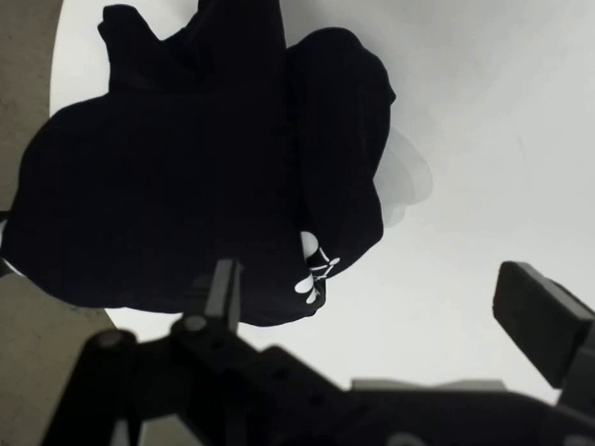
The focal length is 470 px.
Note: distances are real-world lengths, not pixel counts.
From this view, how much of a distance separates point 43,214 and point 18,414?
162.9cm

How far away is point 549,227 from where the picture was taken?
1.796 feet

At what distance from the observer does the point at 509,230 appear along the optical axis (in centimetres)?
55.2

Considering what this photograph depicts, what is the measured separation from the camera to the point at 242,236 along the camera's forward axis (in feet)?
0.80

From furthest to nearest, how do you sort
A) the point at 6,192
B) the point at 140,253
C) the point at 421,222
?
the point at 6,192 > the point at 421,222 > the point at 140,253

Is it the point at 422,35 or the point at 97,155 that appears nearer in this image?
the point at 97,155

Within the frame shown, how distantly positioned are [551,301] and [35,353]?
161.3 centimetres

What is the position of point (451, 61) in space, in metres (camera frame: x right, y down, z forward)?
(0.153, -0.162, 0.479)

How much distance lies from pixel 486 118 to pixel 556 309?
0.41 m

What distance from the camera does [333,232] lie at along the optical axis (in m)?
0.24

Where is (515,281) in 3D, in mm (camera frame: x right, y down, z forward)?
(69, 19, 151)

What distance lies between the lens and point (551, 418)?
81mm

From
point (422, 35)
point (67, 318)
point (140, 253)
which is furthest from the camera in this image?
point (67, 318)

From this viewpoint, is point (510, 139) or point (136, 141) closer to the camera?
point (136, 141)

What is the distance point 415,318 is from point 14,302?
1.25m

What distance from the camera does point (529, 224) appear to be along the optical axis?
21.57 inches

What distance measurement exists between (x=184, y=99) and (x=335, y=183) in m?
0.10

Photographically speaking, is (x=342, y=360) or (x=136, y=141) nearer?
(x=136, y=141)

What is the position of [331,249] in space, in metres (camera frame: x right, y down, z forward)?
(0.018, 0.014, 0.250)

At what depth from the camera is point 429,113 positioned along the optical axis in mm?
501

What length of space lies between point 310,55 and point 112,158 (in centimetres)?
12.3

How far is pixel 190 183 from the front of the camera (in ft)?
0.80

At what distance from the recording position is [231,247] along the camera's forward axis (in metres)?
0.24
